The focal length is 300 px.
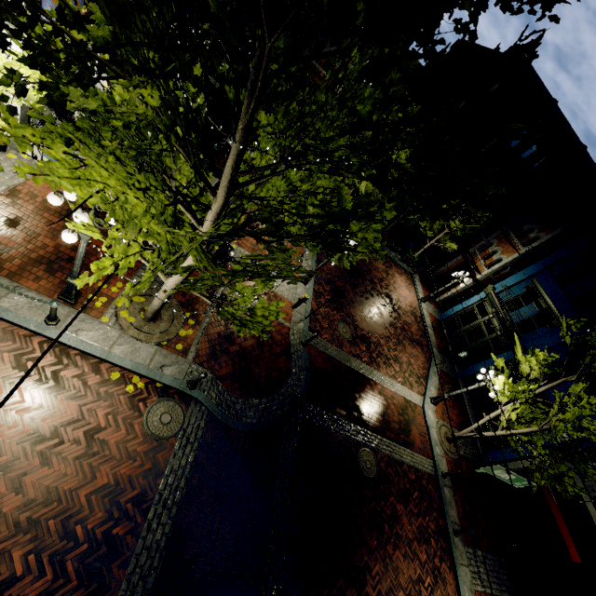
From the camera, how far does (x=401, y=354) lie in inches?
658

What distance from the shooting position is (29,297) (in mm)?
6555

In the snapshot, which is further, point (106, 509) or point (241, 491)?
point (241, 491)

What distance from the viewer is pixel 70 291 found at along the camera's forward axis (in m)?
7.34

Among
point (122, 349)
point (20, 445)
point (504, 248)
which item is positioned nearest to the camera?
point (20, 445)

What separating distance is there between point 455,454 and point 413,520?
16.5 feet

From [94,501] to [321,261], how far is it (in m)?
13.4

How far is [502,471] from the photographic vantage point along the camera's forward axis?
22.9ft

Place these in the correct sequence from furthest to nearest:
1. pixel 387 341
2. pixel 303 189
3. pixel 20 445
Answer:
pixel 387 341 → pixel 20 445 → pixel 303 189

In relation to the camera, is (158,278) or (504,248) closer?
(158,278)

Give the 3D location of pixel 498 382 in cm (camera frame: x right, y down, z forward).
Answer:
(904, 380, 1343)

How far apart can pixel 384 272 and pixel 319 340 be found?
10.3 m

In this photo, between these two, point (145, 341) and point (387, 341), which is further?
point (387, 341)

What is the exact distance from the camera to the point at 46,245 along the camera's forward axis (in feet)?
26.2

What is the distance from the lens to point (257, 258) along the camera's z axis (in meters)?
5.68

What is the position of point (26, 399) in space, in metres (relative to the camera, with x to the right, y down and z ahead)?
(-5.69, 2.14, 6.25)

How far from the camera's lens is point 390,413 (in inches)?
527

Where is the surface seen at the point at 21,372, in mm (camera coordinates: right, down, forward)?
(-5954, 1616, 6426)

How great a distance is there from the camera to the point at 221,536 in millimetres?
7082

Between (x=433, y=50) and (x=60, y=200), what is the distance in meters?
6.41

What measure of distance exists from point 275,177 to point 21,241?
23.2ft

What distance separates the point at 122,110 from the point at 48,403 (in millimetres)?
6699

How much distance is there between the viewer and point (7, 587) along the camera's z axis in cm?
493
